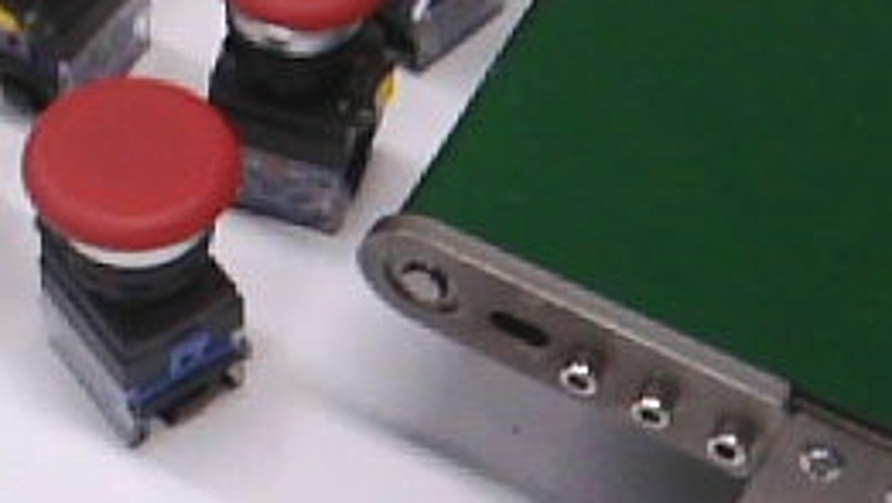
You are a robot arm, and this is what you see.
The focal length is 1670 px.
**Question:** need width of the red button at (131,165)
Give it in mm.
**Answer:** I'd say 38 millimetres.

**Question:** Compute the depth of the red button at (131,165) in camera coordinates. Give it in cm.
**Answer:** It's roughly 30 centimetres from the lens.

